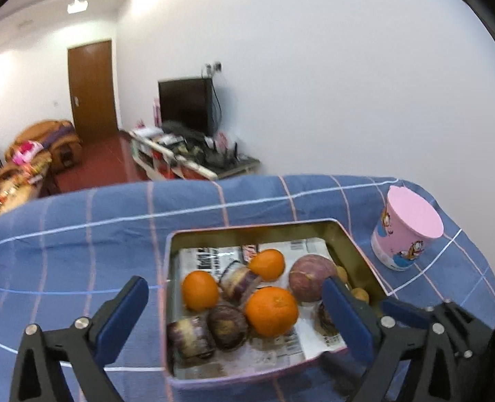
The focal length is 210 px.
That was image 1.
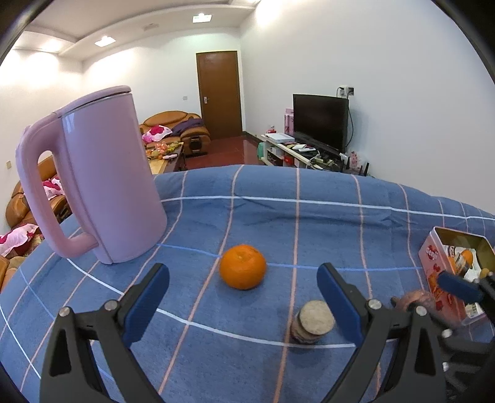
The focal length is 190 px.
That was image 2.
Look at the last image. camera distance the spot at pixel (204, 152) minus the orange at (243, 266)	112.3 inches
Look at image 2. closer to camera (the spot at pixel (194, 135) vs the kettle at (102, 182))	the kettle at (102, 182)
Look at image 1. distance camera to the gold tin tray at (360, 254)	7.8 inches
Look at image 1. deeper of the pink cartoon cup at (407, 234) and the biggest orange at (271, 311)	the pink cartoon cup
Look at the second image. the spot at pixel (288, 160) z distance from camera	70.8 inches
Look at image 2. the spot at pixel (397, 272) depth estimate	6.6 inches
